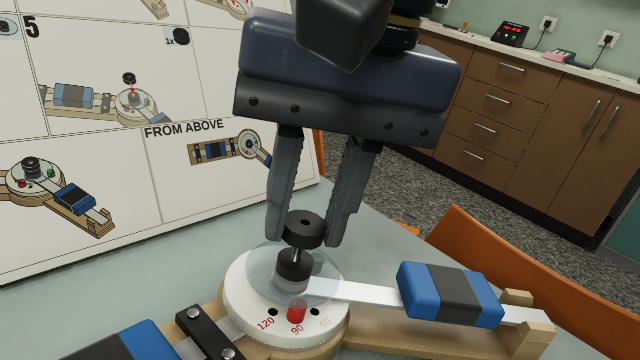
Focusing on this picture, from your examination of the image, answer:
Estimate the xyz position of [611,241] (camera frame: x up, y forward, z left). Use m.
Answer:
(-0.333, 2.138, -1.579)

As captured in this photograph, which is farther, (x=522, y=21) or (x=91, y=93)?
(x=522, y=21)

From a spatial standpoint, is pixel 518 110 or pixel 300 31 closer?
pixel 300 31

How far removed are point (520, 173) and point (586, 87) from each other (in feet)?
1.822

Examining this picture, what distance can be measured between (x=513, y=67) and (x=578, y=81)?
1.052 feet

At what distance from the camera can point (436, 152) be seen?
2.623m

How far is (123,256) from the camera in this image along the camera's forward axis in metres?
0.322

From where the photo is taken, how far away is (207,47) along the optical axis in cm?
38.9

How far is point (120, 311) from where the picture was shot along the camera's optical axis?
0.906ft

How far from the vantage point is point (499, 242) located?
44.1 cm

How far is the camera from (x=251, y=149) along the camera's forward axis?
42.4 centimetres

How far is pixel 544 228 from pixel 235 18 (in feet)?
7.960

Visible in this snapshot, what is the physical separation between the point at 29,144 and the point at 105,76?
7.7cm

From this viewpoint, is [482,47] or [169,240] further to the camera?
[482,47]

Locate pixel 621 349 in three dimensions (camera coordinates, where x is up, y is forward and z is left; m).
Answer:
(-0.168, 0.392, -0.300)

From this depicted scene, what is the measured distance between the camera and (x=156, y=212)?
1.136 feet

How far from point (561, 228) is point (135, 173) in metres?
2.495

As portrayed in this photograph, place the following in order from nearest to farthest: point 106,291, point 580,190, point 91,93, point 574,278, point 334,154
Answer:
point 106,291, point 91,93, point 574,278, point 580,190, point 334,154

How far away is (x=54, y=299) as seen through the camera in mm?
273

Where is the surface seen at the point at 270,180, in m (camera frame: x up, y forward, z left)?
(0.000, 0.233, 0.029)

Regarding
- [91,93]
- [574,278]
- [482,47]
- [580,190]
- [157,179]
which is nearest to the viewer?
[91,93]

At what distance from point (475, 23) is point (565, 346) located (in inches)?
113.97

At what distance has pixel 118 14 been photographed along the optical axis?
32.8 cm
